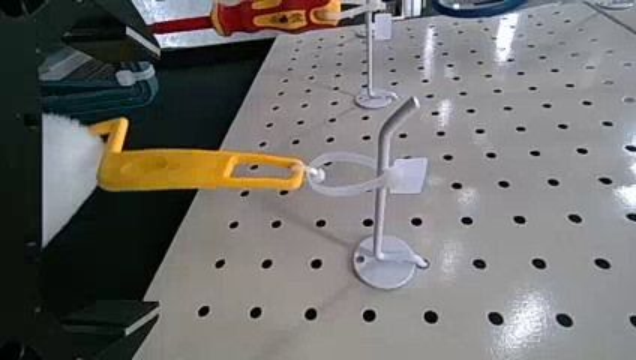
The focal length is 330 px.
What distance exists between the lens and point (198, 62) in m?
0.487

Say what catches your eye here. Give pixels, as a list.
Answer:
- yellow roller [165,165]

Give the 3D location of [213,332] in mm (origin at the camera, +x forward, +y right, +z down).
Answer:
(158, -52, 74)

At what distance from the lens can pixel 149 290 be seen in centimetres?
18.0

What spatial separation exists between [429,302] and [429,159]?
0.348 feet

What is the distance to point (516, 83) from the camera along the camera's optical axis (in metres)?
0.284

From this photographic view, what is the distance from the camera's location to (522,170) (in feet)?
0.684

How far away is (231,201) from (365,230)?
3.72 inches

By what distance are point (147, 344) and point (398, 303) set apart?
0.124 meters

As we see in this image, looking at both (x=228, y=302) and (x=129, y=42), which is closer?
(x=129, y=42)

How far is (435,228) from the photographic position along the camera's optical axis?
18.5cm

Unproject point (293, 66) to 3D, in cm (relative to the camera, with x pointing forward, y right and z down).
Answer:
(37.6, -3.0, -13.4)

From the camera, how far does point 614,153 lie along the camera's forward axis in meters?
0.208

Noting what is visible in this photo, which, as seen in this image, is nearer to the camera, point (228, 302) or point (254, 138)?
point (228, 302)

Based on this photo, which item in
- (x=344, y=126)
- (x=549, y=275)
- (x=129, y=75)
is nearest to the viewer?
(x=549, y=275)

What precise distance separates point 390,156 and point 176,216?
16.7 cm

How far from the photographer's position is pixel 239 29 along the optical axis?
0.808ft

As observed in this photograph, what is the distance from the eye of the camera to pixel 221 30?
24.8 cm
